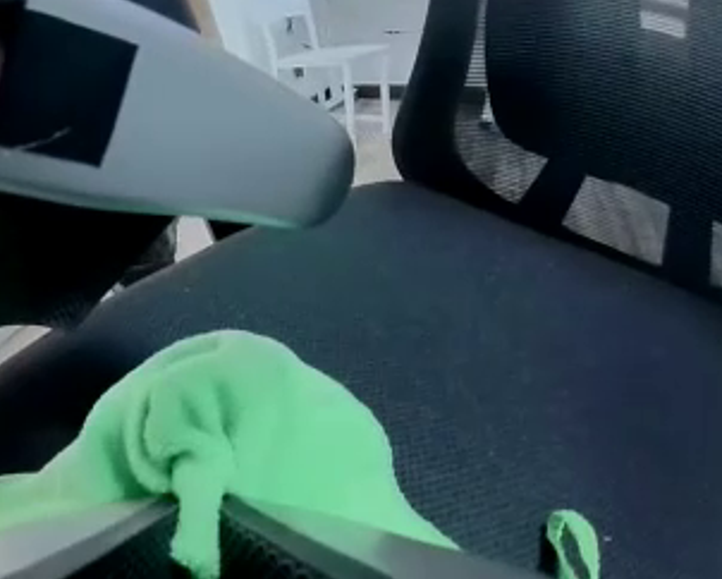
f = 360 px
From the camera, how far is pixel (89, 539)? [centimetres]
Around 5.2 centimetres
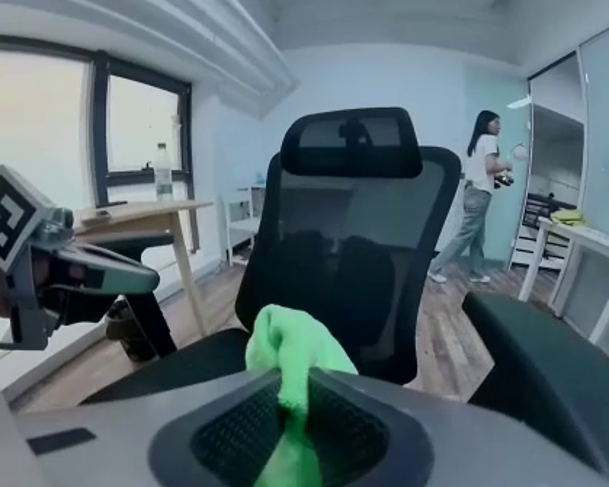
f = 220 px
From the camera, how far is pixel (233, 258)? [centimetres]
Around 226.1 centimetres
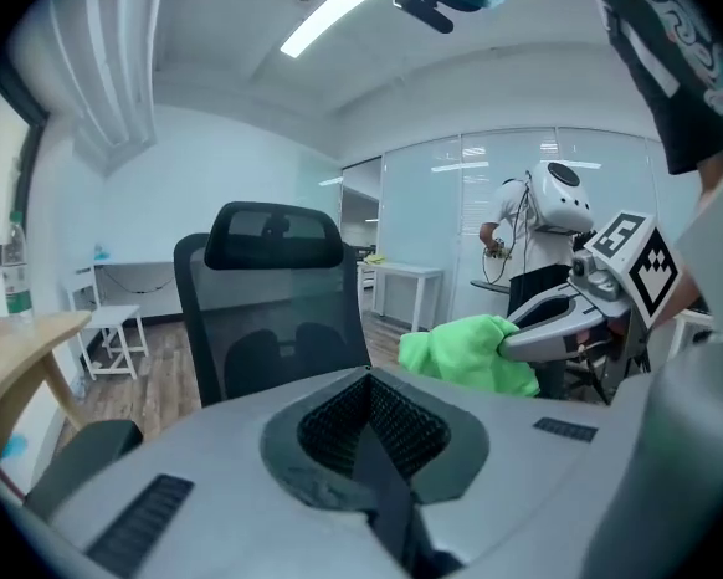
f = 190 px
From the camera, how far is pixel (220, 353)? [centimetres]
Around 35.5 centimetres
